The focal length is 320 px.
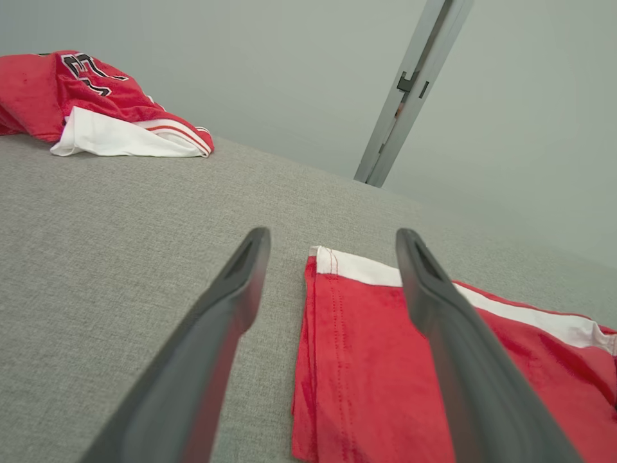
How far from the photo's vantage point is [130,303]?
0.20m

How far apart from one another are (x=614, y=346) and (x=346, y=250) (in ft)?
0.79

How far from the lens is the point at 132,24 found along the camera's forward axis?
23.34 inches

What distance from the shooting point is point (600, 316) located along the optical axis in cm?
34.2

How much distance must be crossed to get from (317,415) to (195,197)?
8.42 inches

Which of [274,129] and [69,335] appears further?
[274,129]

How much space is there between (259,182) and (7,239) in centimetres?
21.3

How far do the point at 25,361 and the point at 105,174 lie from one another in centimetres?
17.9

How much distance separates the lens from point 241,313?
3.22 inches

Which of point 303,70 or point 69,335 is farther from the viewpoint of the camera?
point 303,70

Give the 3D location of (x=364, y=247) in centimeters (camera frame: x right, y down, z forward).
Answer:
(5.6, 1.5, 30.9)

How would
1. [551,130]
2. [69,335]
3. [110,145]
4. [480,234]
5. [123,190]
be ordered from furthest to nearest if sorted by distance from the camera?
[551,130] → [480,234] → [110,145] → [123,190] → [69,335]

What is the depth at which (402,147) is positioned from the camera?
0.71 m

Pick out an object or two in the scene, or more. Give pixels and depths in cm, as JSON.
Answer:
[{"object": "jersey", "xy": [72, 103], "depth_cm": 32.5}, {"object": "garment", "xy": [349, 359], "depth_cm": 19.0}]

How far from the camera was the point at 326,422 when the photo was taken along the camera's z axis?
0.16m

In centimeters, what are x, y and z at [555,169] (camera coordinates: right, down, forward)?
(60.2, -15.1, 71.6)

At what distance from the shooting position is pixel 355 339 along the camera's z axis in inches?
7.97

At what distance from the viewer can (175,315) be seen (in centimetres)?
20.2
